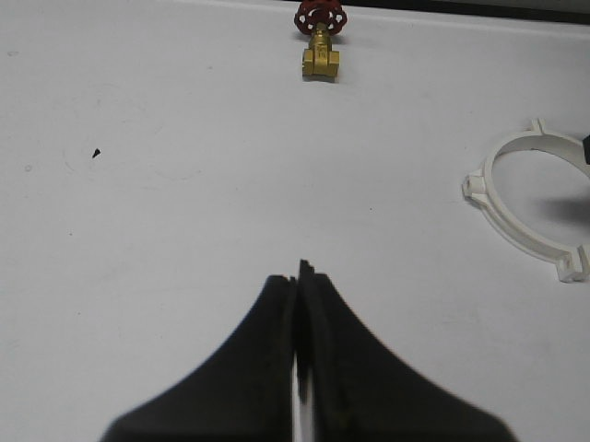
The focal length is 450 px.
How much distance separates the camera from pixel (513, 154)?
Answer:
417 millimeters
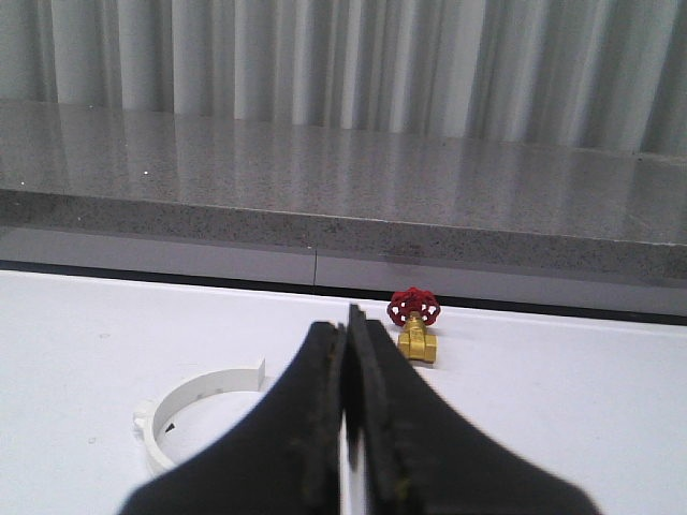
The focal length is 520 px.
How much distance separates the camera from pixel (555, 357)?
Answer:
512 millimeters
